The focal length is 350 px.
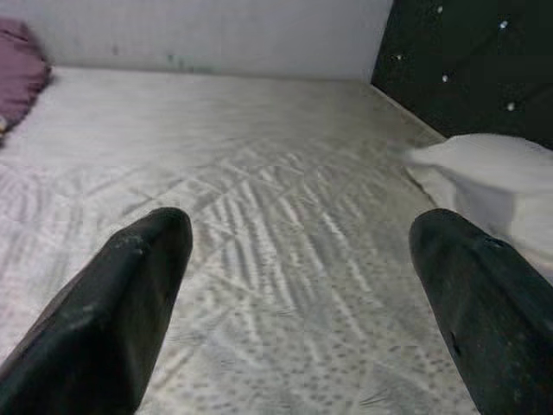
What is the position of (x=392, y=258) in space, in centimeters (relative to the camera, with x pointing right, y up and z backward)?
(20.5, -9.4, -62.6)

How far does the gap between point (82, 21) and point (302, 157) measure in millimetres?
846

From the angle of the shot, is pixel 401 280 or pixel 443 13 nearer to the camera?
pixel 401 280

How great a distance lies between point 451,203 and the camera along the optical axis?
73.4 centimetres

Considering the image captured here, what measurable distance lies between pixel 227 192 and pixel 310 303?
0.982 ft

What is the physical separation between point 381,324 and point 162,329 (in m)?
0.48

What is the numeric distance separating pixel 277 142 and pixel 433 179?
39.0 centimetres

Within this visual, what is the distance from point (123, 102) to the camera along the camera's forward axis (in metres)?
0.98

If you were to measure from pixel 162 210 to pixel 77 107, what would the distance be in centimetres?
99.6

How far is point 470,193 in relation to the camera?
69.4 cm

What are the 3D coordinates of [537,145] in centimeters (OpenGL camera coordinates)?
(55.3, 12.9, -74.5)

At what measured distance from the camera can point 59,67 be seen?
1.12 meters

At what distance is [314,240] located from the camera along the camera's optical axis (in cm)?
63.4

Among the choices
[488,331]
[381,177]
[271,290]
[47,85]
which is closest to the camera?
[488,331]

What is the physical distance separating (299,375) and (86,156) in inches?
24.68

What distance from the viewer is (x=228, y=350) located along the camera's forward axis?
444 mm

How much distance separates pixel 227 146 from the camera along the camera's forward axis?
869mm

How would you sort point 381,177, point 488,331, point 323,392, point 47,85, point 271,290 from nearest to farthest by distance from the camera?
point 488,331 < point 323,392 < point 271,290 < point 381,177 < point 47,85

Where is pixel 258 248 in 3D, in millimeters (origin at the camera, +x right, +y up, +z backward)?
(-32, -71, -597)

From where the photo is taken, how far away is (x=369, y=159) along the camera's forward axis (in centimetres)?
92.2

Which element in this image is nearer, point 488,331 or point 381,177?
point 488,331

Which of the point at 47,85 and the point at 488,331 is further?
the point at 47,85

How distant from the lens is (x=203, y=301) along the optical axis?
1.636 feet
